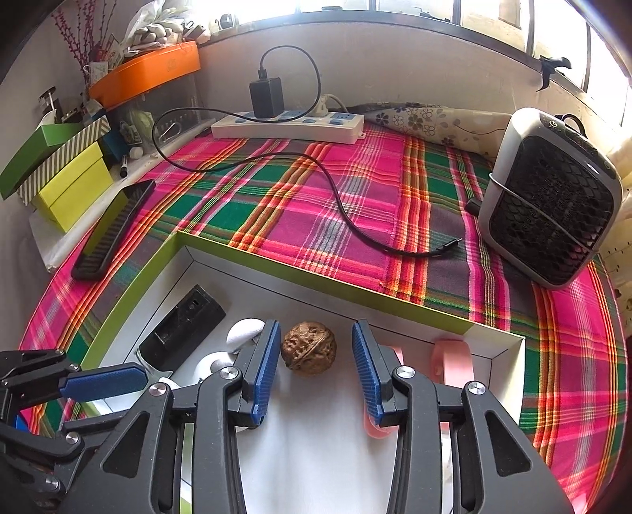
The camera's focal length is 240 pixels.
The span of the walnut from edge to edge is 3cm.
From the look of it, the walnut is 12cm from the camera.
The Euclidean distance from the white power strip seen at (336, 127) to the walnut seen at (308, 348) measures 29cm.
